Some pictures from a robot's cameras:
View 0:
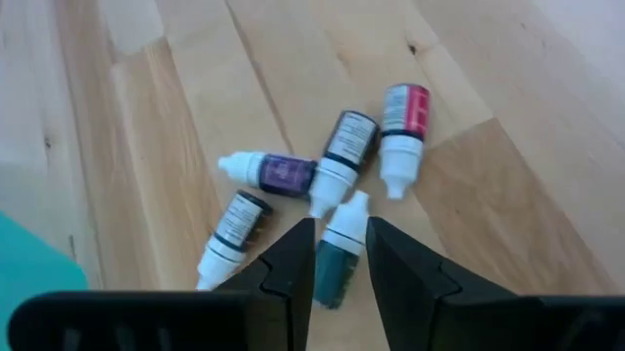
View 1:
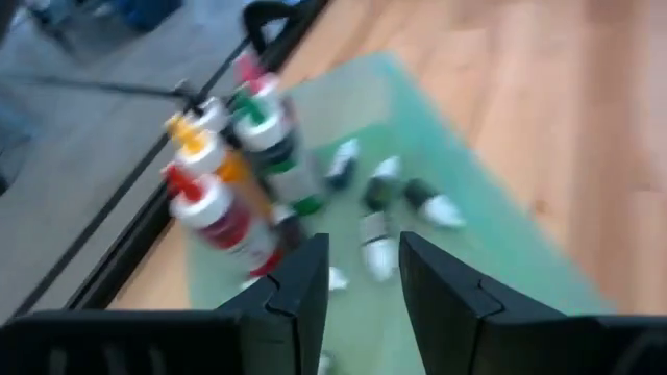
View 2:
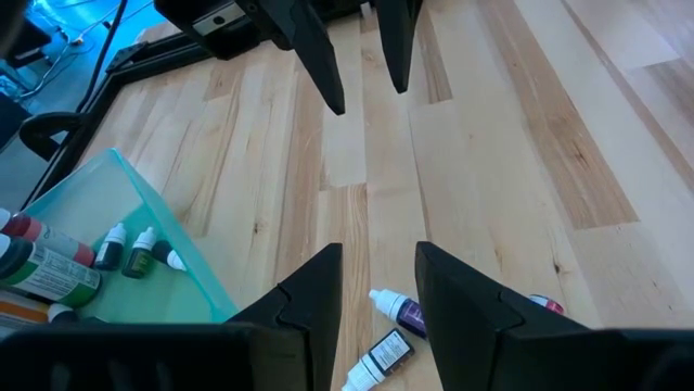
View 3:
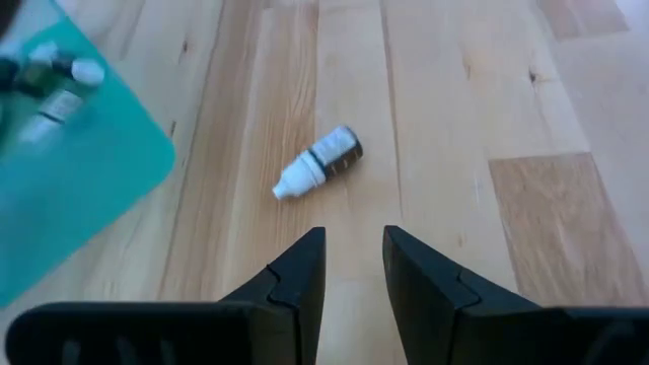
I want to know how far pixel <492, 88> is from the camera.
I'd estimate 179 mm.
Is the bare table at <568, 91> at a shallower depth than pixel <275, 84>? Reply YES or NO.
YES.
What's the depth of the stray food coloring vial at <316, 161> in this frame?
I'd say 158 mm.
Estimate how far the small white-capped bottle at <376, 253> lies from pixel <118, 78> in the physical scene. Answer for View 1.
Around 2754 mm, point to point.
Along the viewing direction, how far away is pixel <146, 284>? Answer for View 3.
Around 164 mm.
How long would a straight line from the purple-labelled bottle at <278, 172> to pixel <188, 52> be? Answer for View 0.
Around 111 mm, point to point.
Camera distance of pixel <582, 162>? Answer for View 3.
Roughly 152 mm from the viewpoint.
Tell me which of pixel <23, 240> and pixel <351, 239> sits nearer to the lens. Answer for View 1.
pixel <351, 239>
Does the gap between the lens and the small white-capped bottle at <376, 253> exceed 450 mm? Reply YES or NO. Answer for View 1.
NO.
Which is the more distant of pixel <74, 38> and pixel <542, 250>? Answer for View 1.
pixel <74, 38>
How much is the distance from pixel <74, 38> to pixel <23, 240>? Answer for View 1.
I'd say 2303 mm.
